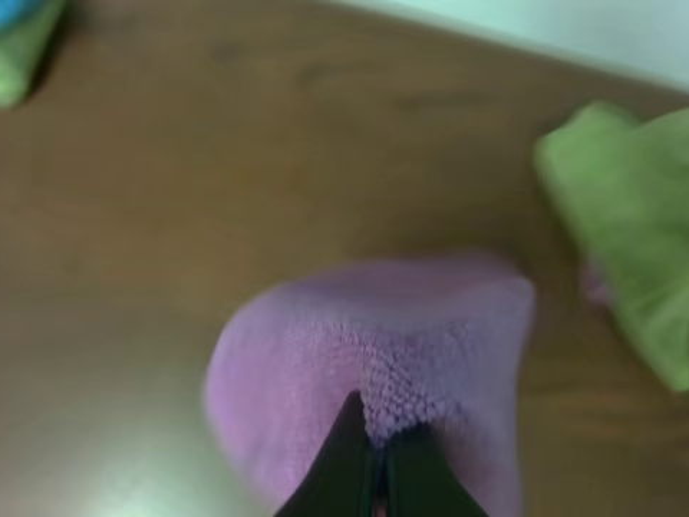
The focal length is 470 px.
How far off is the surface at column 530, row 325 from whoever took this picture, in inches?
15.4 inches
Next: the surface at column 109, row 81 or the surface at column 58, row 325, which is closer to the camera?
The surface at column 58, row 325
how far away is the surface at column 226, row 267 from the camera in this shot
(Unit: inches)
16.6 inches
Depth-wise, which is further back, the surface at column 441, row 99 or the surface at column 94, row 410?
The surface at column 441, row 99
How far away does the surface at column 217, row 247 sit from the point where this was shot, in inches?
16.8 inches
Between the surface at column 530, row 325 and the surface at column 58, row 325, how far is it, in inches?
16.0 inches
